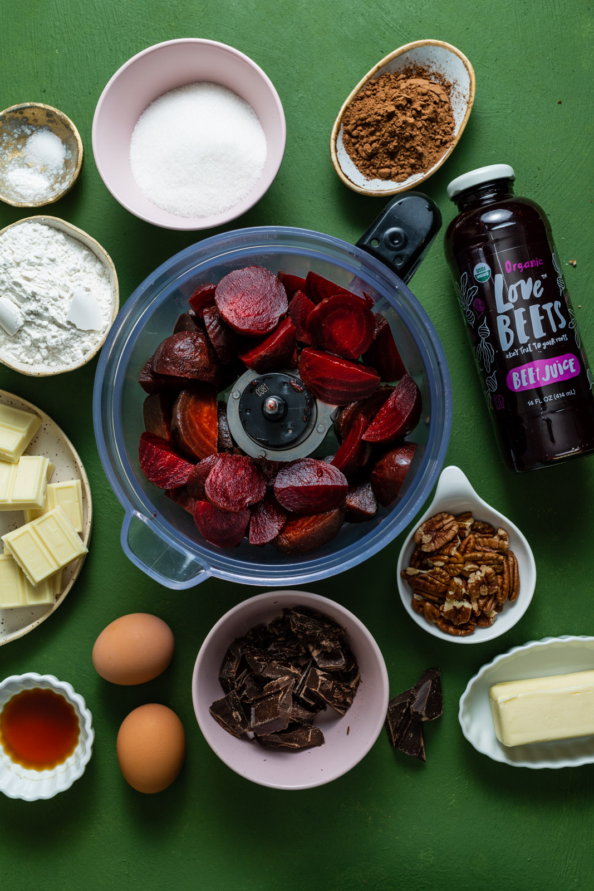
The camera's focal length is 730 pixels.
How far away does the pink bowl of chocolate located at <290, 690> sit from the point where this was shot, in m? approximately 0.43 meters
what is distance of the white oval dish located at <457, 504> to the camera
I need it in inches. approximately 18 inches
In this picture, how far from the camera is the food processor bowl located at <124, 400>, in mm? approximately 431 millimeters
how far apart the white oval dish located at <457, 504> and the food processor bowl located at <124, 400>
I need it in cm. approximately 21 centimeters
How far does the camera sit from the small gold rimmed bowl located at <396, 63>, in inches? approximately 18 inches
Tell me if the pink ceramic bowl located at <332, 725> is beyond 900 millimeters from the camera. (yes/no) no
